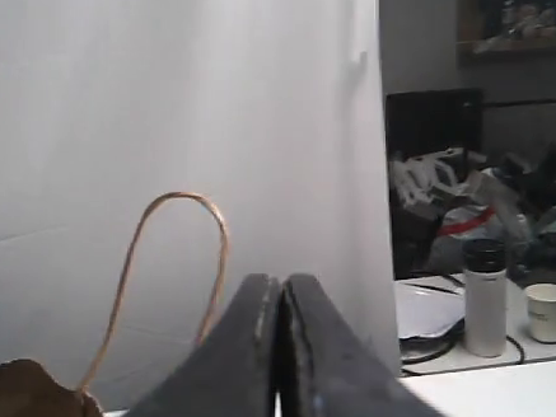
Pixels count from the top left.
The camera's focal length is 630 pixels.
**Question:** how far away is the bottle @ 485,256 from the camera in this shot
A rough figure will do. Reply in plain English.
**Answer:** Estimated at 40 in.

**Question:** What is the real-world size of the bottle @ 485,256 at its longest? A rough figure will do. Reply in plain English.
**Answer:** That's around 8 in.

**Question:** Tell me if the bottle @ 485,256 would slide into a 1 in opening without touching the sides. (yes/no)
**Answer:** no

